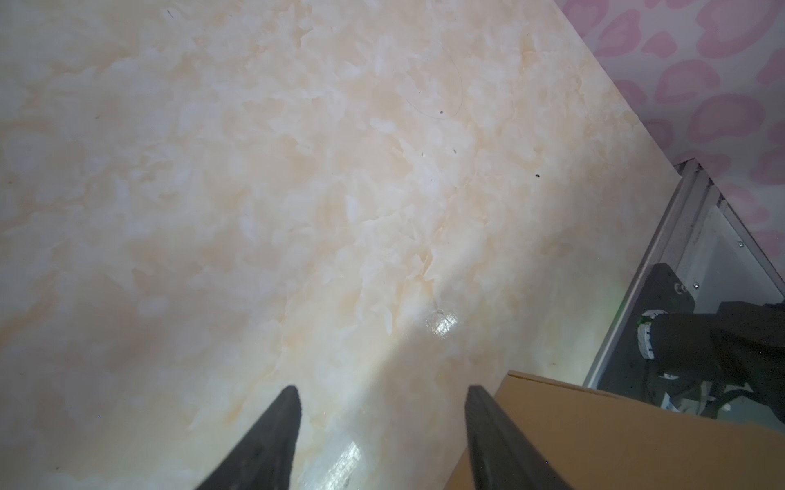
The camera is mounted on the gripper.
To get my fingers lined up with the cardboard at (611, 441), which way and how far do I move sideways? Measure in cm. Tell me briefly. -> Maybe 12.8 cm right.
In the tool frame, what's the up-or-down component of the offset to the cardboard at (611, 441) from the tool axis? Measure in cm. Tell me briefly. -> The cardboard at (611, 441) is 7.4 cm down.
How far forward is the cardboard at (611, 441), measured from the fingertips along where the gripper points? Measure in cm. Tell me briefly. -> 2.8 cm forward.
